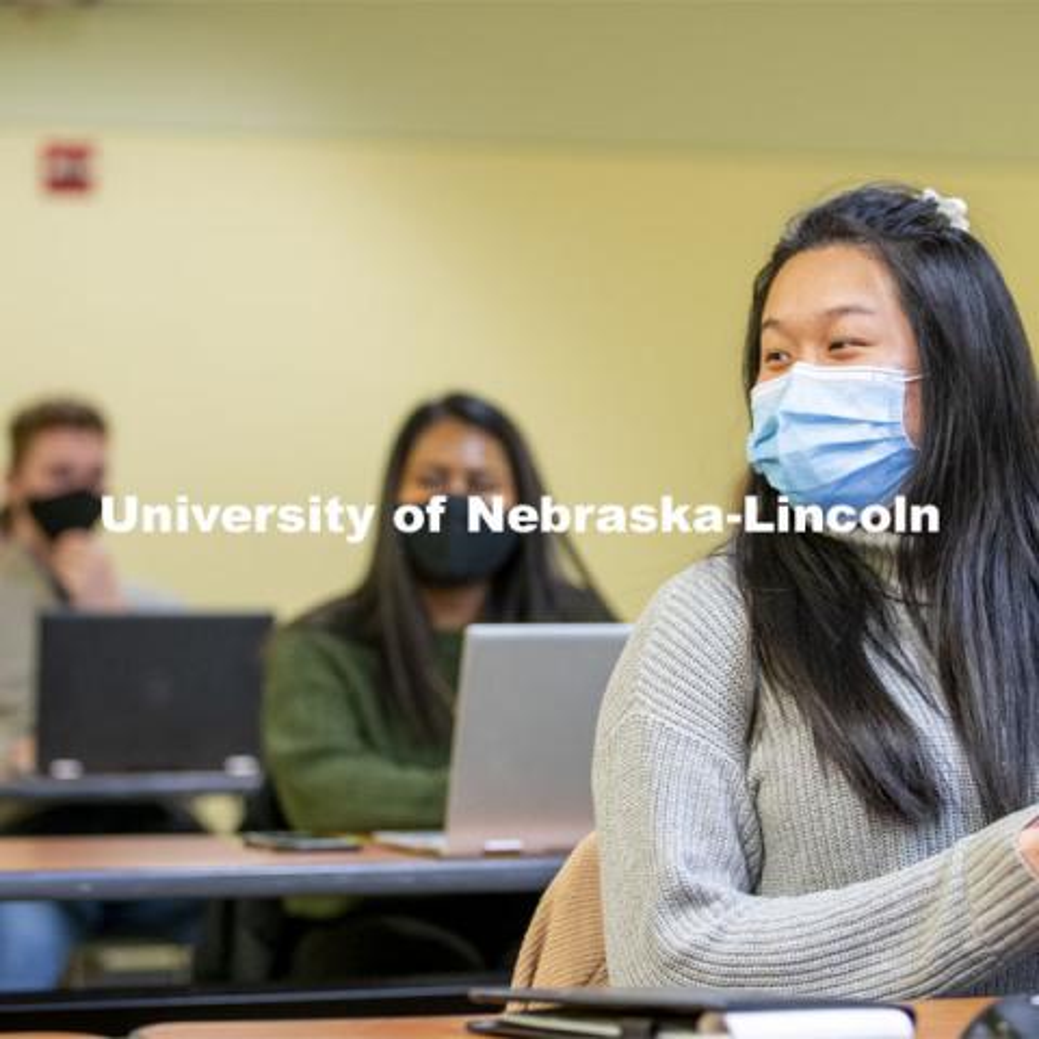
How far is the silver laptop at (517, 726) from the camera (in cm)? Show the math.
Opposite edges: (376, 840), (628, 627)
True size ≈ 40.0 cm
Apparent size = √((628 − 376)² + (840 − 627)²) = 330 px
Focal length ≈ 2340 px
Distance = focal length × true size ÷ apparent size = 2340 × 40.0 ÷ 330 = 283.6 cm
